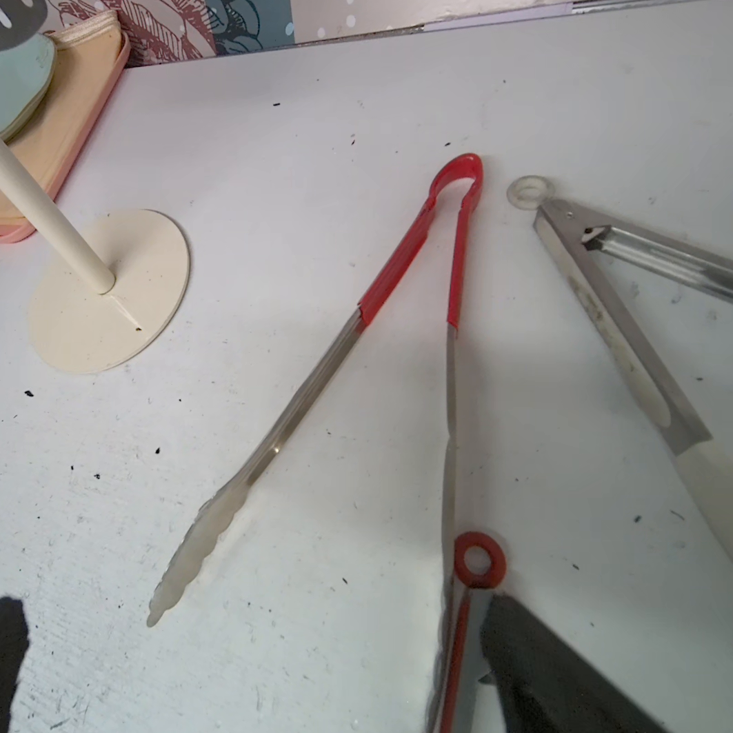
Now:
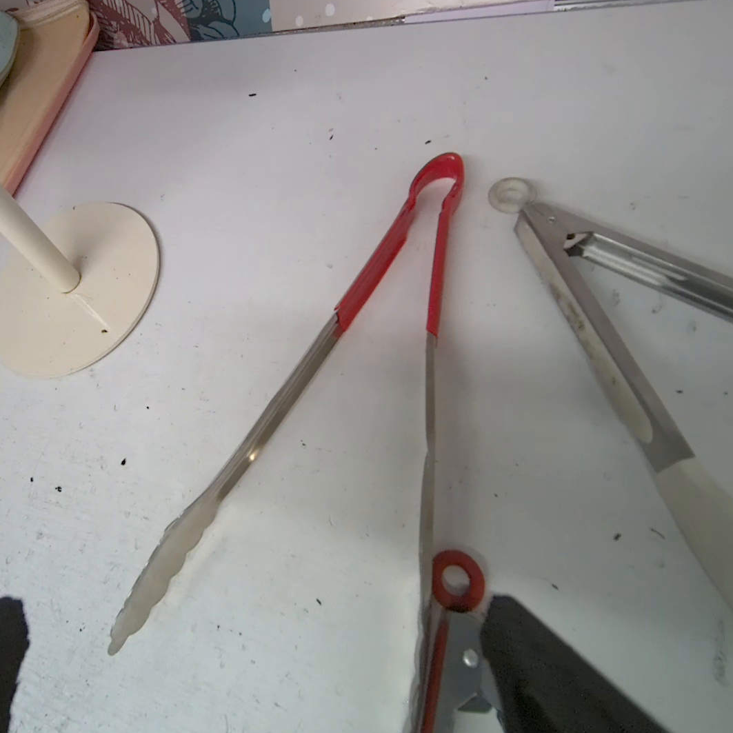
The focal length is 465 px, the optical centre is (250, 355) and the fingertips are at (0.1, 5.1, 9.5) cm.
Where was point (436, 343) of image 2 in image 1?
[457, 335]
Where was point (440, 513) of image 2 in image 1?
[462, 497]
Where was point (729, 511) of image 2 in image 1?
out of view
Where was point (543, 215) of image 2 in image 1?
[561, 211]
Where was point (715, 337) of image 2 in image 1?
out of view
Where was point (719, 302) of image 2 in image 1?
out of view
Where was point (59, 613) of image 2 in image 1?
[99, 591]
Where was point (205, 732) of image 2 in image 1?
[237, 702]
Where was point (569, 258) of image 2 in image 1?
[587, 252]
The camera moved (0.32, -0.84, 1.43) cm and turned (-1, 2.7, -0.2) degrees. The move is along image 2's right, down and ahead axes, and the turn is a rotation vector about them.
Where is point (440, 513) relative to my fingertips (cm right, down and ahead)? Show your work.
Same point in image 1: (462, 497)
Lens distortion: small
Without the rotation = (462, 497) rotated by (1, -2.7, 0.2) degrees = (435, 486)
Parallax in y = 486 − 513 = -27 px
Pixels from centre = 486 − 355 = 131 px
Depth = (focal length × move down − pixels from centre × move ahead) ÷ parallax = (465 × (-0.84) − 131 × 1.43) ÷ (-27) = (-390.6 − 187.33) ÷ (-27) = -577.93 ÷ (-27) = 21.4 cm
Right of the camera ≈ 8.8 cm
Down from the camera ≈ 6.8 cm
Offset = (right, down, depth) − fingertips = (8.8, 6.8, 21.4) − (0.1, 5.1, 9.5) = (8.7, 1.7, 11.9) cm
Between the fingers? no
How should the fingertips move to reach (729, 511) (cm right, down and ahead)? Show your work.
Same point in image 1: out of view, so can't triangulate
Depth by eye ≈ 17.0 cm
Right of the camera ≈ 17.6 cm
Down from the camera ≈ 5.4 cm
Offset = (right, down, depth) − fingertips = (17.6, 5.4, 17.0) − (0.1, 5.1, 9.5) = (17.5, 0.3, 7.5) cm
Between the fingers? no
